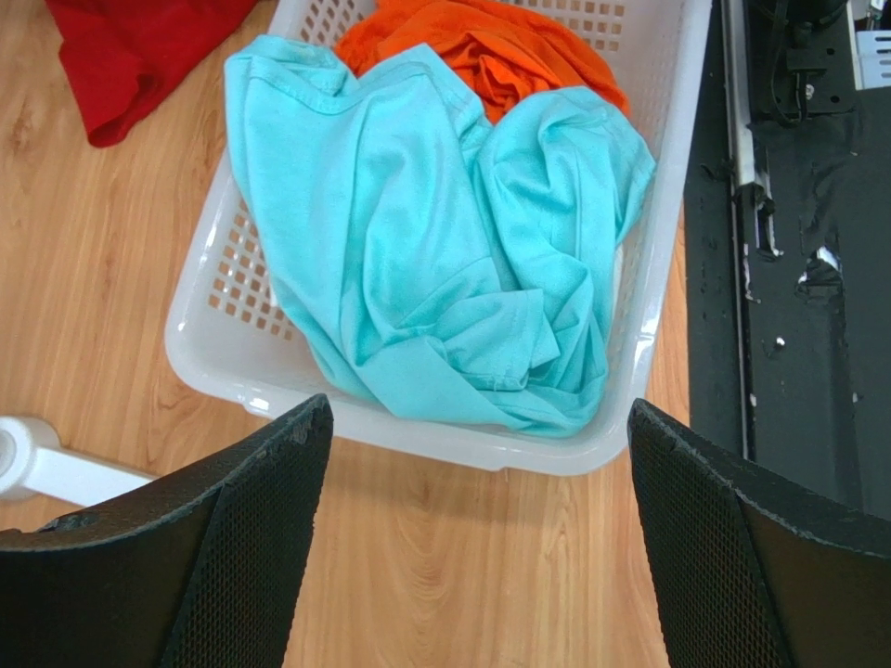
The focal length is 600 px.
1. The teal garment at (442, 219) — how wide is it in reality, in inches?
8.7 in
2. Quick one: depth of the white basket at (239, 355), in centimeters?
36.2 cm
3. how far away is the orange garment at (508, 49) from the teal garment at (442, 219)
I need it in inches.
5.6 in
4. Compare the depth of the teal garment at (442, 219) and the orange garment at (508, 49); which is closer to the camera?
The teal garment
